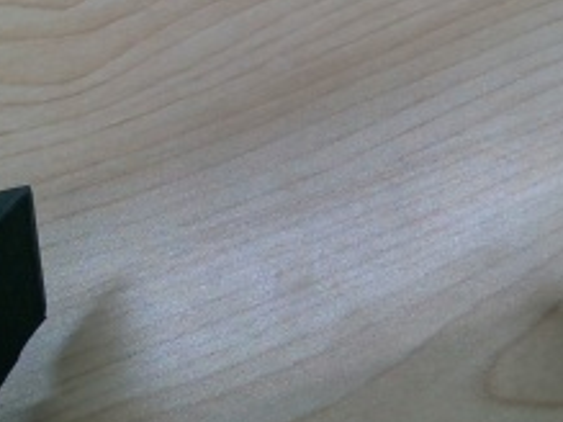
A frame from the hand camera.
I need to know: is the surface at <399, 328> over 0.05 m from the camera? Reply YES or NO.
YES
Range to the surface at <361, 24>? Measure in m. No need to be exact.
0.13 m
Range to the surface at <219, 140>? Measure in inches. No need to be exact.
5 in
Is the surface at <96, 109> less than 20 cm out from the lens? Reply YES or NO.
YES
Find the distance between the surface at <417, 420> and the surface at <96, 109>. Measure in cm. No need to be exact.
9 cm
